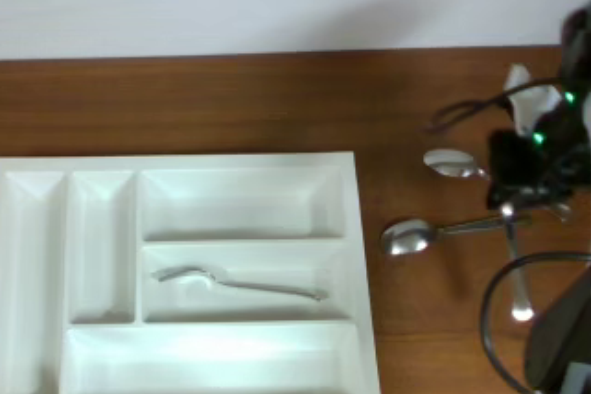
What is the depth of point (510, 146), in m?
0.832
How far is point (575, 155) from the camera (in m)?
0.781
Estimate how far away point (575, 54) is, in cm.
68.7
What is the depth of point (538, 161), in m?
0.799
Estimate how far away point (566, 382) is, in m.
0.620
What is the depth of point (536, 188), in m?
0.818
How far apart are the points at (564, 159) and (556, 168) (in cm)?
1.6
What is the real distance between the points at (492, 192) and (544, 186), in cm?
8.8
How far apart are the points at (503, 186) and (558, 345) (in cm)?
25.3
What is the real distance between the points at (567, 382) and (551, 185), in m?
0.276
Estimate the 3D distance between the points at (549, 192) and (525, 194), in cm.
2.4
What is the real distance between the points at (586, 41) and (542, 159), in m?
0.141
